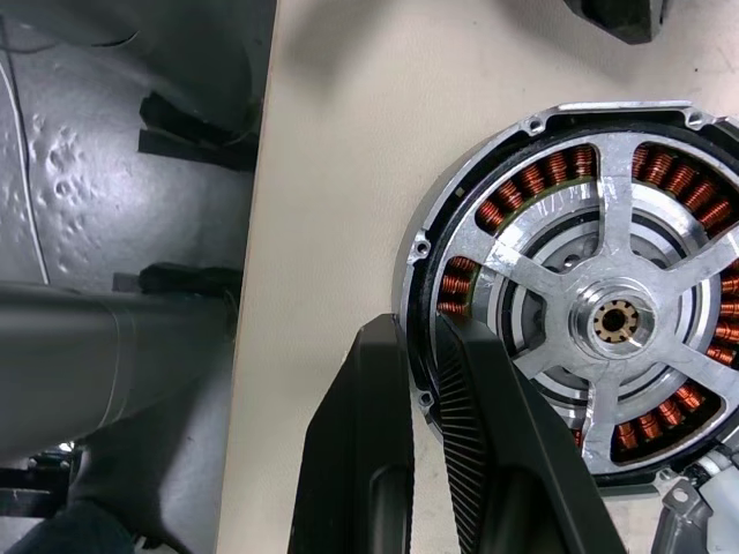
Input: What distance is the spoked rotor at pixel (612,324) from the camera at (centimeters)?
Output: I'd estimate 9.8 cm.
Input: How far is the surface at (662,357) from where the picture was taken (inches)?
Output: Somewhere near 3.9 in.
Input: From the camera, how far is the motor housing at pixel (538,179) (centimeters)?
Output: Its depth is about 10.2 cm.
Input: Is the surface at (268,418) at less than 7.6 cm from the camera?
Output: No
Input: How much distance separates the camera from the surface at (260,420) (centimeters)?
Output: Approximately 12.8 cm.
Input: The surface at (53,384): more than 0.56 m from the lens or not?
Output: No
